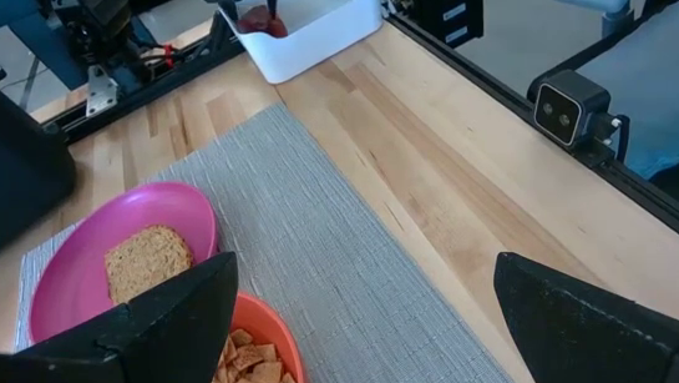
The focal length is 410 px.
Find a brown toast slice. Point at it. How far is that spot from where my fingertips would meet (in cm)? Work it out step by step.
Where the fingertips would meet: pixel (368, 269), depth ≈ 11.0 cm
Brown toast slice: pixel (155, 256), depth ≈ 37.9 cm
Ahead = object depth − fingertip depth = 37.9 − 11.0 = 26.9 cm
Right of the fingertips ≈ -17.6 cm
Down from the fingertips ≈ 3.5 cm
Distance = √(ahead² + right² + down²) = √(26.9² + (-17.6)² + 3.5²) = 32.3 cm
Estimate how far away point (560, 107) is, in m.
0.315
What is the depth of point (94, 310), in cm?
38.2
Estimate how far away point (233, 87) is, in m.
0.566
